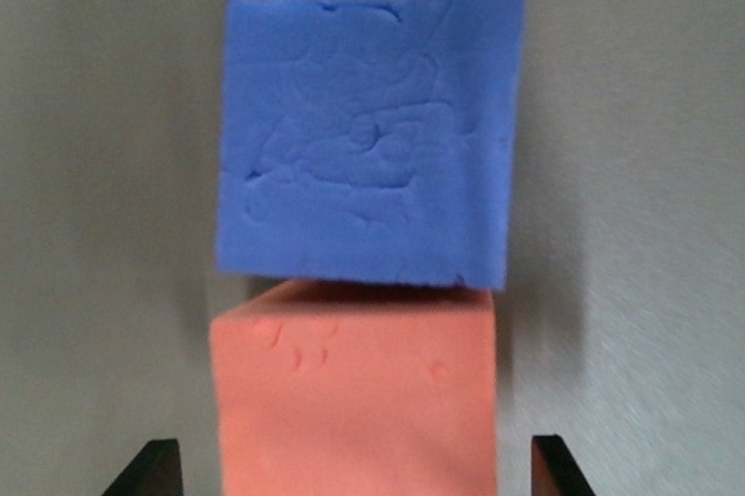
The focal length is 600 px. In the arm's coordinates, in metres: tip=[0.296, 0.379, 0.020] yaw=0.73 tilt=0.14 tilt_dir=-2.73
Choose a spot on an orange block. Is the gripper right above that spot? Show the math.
Orange block: pixel (357, 387)
Spot straight below the gripper: (357, 444)
Error right in the picture ≈ 0.008 m
Error up in the picture ≈ 0.029 m
Picture right, in the arm's axes = (cos(yaw), sin(yaw)) = (cos(0.73), sin(0.73)) = (0.745, 0.667)
Picture up, in the arm's axes = (-sin(yaw), cos(yaw)) = (-0.667, 0.745)
Move = error right * picture right + error up * picture up = 0.008 * (0.745, 0.667) + 0.029 * (-0.667, 0.745) = (-0.013, 0.027) m
Target = tip + move = (0.296, 0.379) + (-0.013, 0.027) = (0.283, 0.406) m
Distance to move = sqrt((-0.013)^2 + 0.027^2) = 0.030 m
Lined up (within 0.02 m)? 0.030 >= 0.02, so no
